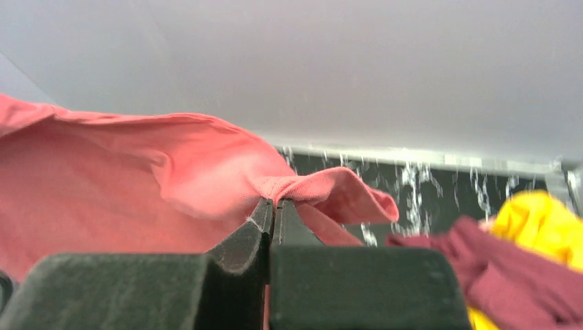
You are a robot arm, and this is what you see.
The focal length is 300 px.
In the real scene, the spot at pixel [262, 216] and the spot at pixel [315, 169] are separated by 0.534 metres, point to point.
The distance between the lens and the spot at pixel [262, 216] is 0.112 metres.
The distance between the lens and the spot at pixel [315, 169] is 0.642 metres.
